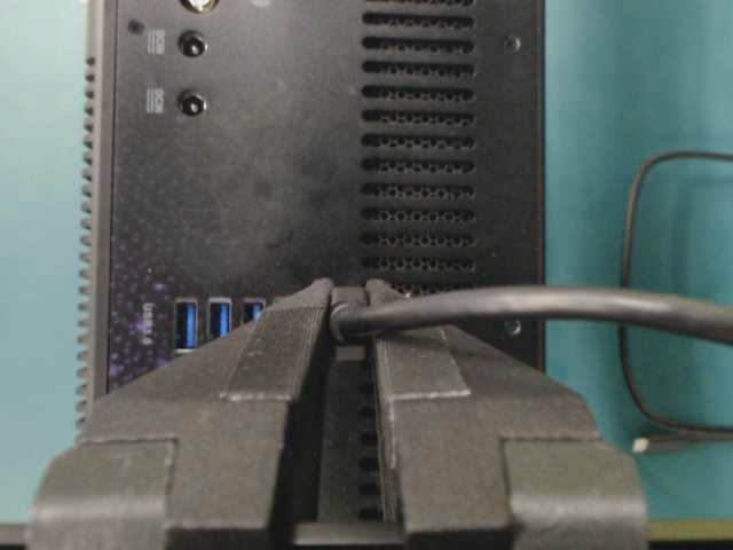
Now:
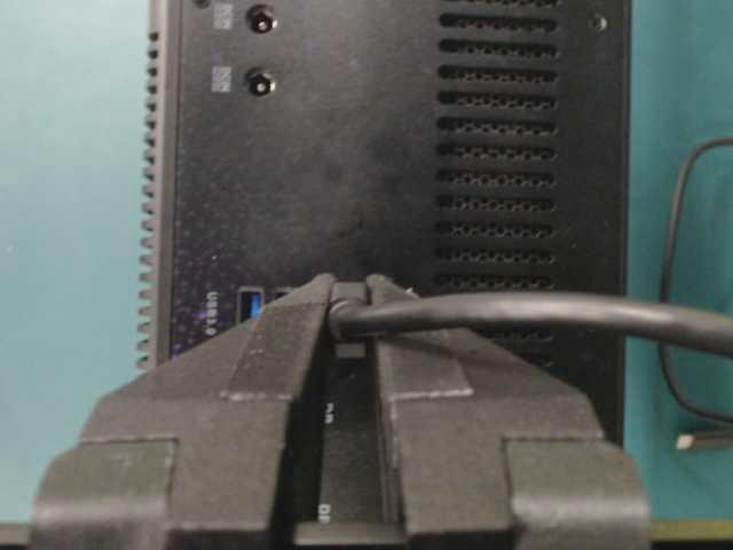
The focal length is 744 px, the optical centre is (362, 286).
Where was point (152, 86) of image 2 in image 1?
[90, 108]
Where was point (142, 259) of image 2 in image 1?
[81, 273]
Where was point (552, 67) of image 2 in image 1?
[470, 85]
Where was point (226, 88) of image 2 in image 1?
[159, 109]
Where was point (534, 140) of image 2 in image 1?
[454, 154]
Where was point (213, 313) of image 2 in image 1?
[149, 323]
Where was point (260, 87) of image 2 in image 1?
[193, 108]
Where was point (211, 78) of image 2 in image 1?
[145, 99]
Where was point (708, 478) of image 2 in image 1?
[665, 480]
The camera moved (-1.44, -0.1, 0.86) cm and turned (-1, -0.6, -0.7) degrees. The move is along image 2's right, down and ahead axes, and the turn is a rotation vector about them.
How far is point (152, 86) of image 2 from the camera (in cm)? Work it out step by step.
Same point in image 1: (90, 108)
Lens distortion: small
With the camera's turn undone = (90, 108) rotated by (1, 0.6, 0.7) degrees = (100, 92)
Disparity in x = 100 - 152 = -52 px
Pixels from centre = 100 - 362 = -262 px
Depth = (focal length × move right - pixels from centre × move ahead) / disparity = (744 × (-1.44) - (-262) × 0.86) / (-52) = (-1071.36 - (-225.32)) / (-52) = -846.04 / (-52) = 16.3 cm
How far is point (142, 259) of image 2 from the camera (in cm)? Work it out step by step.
Same point in image 1: (81, 273)
Lens distortion: small
With the camera's turn undone = (81, 273) rotated by (1, 0.6, 0.7) degrees = (90, 257)
Disparity in x = 90 - 142 = -52 px
Pixels from centre = 90 - 362 = -272 px
Depth = (focal length × move right - pixels from centre × move ahead) / disparity = (744 × (-1.44) - (-272) × 0.86) / (-52) = (-1071.36 - (-233.92)) / (-52) = -837.44 / (-52) = 16.1 cm
